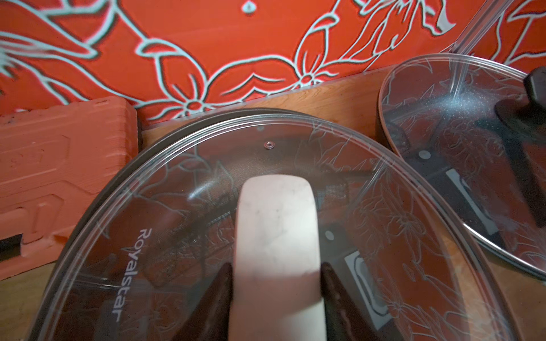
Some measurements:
> Where along the depth axis is the point at (72,307), counting from the camera? Answer in a sentence.
From the viewpoint of this photo, the point at (72,307) is 12.0 centimeters away.
> Is the point at (84,139) at a shallower depth than the point at (497,18)? Answer yes or no.
Yes.
> Report the depth value at the point at (59,160). Answer in a sentence.
The distance between the lens and the point at (59,160) is 22.1 centimeters.
> Depth order question: does the point at (278,228) come after the point at (304,73) going away from the camera? Answer yes or no.
No.
> How far off is the point at (283,74) from whoever took this picture? Answer in a sentence.
The distance from the camera to the point at (283,74) is 37.6 centimeters.
> Using depth, how far is the point at (59,160) from the point at (497,18)? Answer in a sentence.
From the point at (59,160) to the point at (497,18) it is 87.4 centimeters.
> Find the real distance, not the image one, between the point at (283,74) and the point at (72,307). Answer in a sentence.
The estimated distance from the point at (72,307) to the point at (283,74) is 38.6 centimeters.
